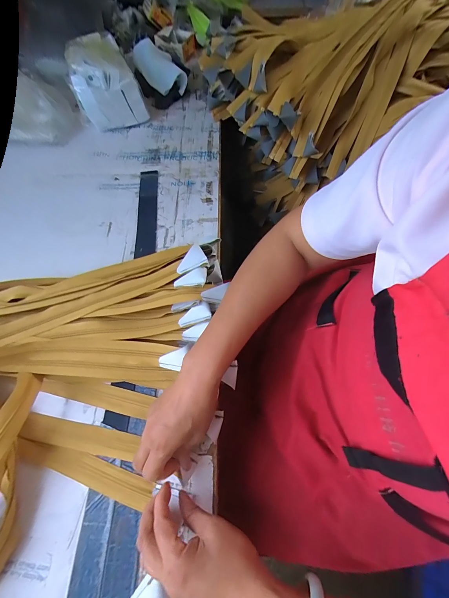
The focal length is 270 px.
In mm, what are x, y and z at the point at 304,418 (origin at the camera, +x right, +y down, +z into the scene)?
(114, 171, 383)

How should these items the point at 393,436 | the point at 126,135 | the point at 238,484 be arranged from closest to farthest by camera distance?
the point at 393,436, the point at 238,484, the point at 126,135

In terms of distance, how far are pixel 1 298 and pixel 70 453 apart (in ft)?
0.871

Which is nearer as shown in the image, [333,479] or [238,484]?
[333,479]

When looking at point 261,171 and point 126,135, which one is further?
point 261,171

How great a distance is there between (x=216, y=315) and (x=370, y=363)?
0.613 feet

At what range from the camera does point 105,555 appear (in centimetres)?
32.2

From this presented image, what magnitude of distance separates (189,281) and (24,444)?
32.0 centimetres

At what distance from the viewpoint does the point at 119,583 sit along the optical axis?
0.311m

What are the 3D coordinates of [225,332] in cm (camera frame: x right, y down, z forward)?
(0.1, 4.1, 32.9)

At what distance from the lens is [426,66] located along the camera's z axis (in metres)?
0.572

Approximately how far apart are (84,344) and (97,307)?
59 millimetres

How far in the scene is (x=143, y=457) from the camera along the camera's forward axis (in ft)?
0.995

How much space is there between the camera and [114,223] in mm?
531

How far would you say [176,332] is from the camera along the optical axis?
393 millimetres

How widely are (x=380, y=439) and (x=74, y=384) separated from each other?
1.354 ft

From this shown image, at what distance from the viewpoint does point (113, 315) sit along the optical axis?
0.409 m

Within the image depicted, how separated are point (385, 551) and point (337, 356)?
0.870ft

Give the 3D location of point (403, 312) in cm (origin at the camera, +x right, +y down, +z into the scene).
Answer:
(15.5, 1.2, 23.1)

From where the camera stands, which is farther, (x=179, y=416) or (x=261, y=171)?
(x=261, y=171)

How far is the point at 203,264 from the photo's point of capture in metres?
0.415

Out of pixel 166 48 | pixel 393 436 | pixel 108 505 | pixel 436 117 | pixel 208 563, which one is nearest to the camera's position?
pixel 436 117

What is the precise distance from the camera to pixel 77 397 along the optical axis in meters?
0.396
